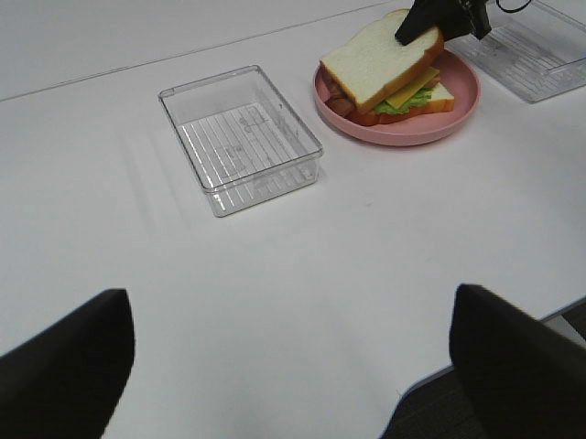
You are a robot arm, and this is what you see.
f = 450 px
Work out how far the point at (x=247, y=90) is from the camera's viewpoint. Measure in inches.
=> Around 23.5 in
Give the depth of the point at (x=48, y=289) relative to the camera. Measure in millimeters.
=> Around 427 mm
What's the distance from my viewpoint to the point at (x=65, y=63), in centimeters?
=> Around 69.8 cm
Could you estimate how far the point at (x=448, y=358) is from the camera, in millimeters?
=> Around 368 mm
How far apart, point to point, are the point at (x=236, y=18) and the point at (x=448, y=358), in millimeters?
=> Around 634 mm
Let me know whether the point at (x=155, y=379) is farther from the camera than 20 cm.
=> Yes
